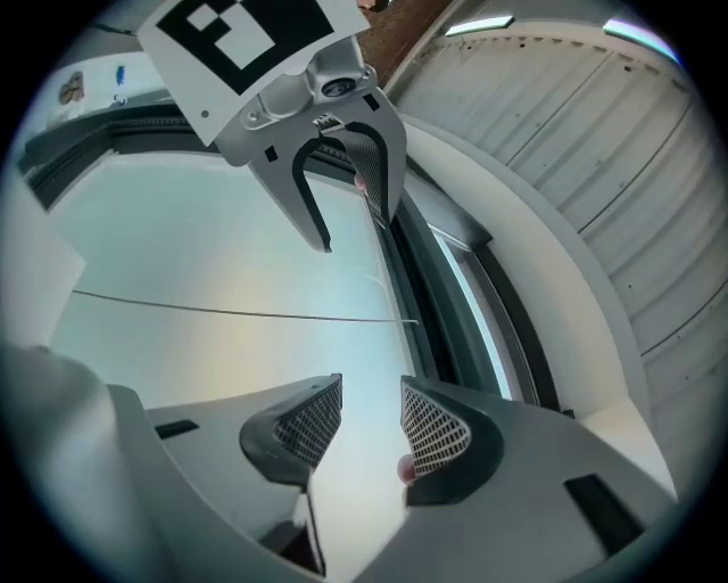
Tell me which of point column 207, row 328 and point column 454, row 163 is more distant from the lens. point column 454, row 163
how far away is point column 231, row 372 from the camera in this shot roughly 5.5 in
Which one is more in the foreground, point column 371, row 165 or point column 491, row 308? point column 371, row 165
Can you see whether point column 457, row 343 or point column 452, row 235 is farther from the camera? point column 452, row 235
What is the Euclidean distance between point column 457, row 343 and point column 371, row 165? roughly 7.3 in
